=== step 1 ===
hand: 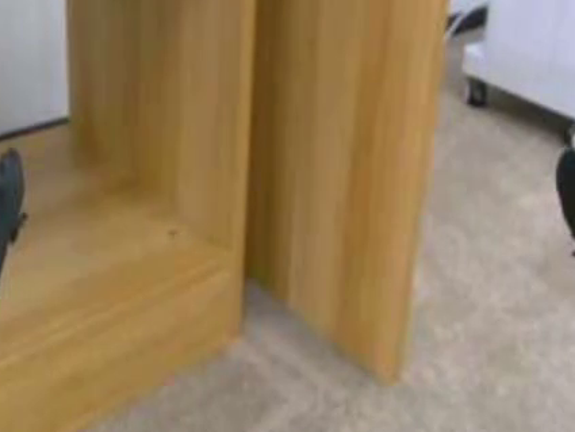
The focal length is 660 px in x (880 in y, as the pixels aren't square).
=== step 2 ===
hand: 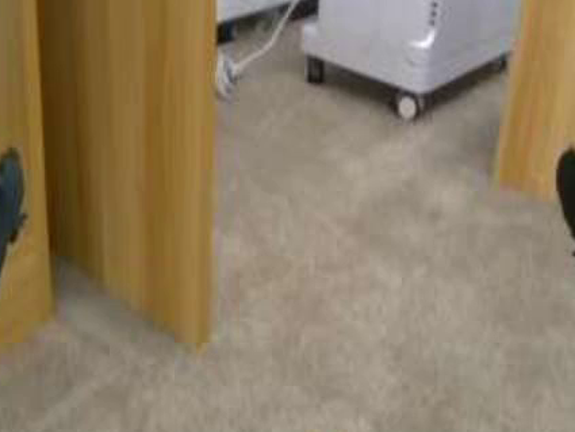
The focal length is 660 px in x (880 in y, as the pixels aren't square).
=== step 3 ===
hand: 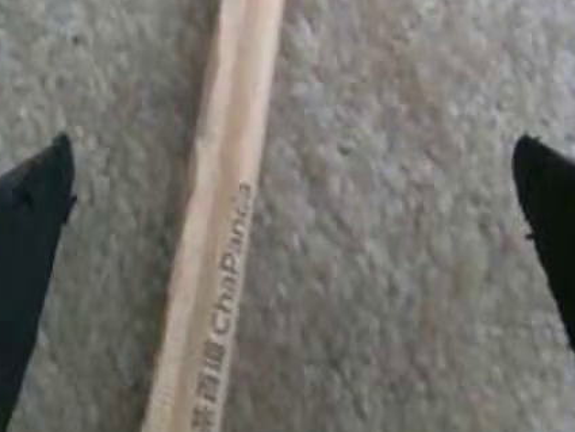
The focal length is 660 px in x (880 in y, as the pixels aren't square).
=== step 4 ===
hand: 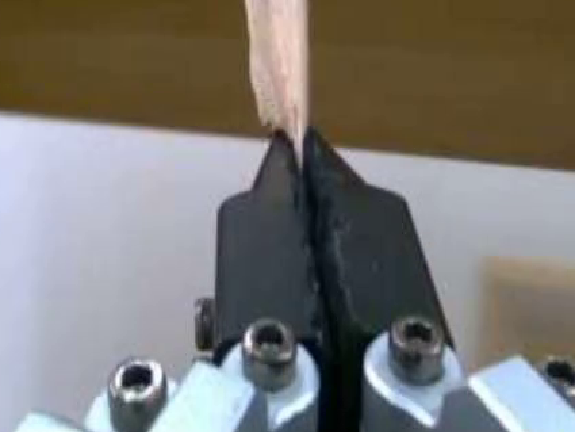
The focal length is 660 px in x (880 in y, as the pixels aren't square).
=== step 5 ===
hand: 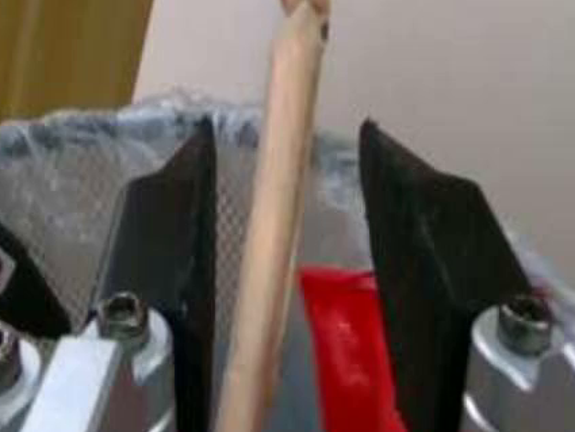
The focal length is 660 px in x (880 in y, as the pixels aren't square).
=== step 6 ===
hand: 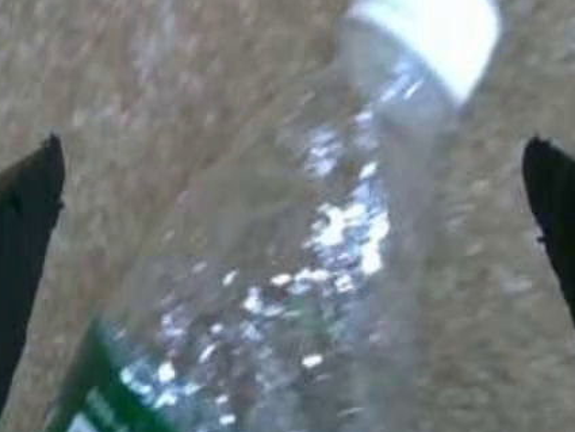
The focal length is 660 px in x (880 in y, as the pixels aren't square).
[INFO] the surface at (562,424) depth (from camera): 173 mm
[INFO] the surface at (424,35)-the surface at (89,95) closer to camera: the surface at (424,35)
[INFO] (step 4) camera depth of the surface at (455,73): 576 mm
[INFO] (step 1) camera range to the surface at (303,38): 731 mm
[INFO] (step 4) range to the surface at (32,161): 1003 mm
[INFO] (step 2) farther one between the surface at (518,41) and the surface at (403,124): the surface at (403,124)
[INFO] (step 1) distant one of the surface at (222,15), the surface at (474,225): the surface at (474,225)
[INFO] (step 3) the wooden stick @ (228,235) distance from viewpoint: 129 mm
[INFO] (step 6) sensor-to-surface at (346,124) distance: 171 mm
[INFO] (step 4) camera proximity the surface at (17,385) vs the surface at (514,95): the surface at (514,95)
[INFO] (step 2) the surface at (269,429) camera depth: 681 mm
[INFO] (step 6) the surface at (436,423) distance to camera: 180 mm
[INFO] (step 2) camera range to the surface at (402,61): 1358 mm
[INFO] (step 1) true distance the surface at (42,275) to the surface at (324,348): 330 mm
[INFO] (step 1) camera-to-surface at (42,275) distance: 678 mm
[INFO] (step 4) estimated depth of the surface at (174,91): 645 mm
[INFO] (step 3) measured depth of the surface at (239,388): 137 mm
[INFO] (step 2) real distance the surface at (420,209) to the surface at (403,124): 324 mm
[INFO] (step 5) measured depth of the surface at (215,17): 1023 mm
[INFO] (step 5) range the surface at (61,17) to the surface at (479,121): 525 mm
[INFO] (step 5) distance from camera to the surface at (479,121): 855 mm
